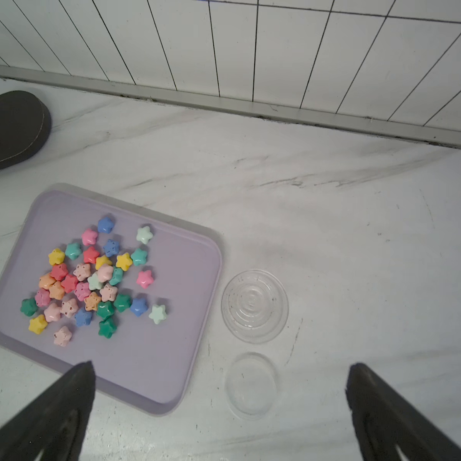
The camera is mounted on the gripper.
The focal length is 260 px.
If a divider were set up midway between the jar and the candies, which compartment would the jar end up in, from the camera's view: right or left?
right
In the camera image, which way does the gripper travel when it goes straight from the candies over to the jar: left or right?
right
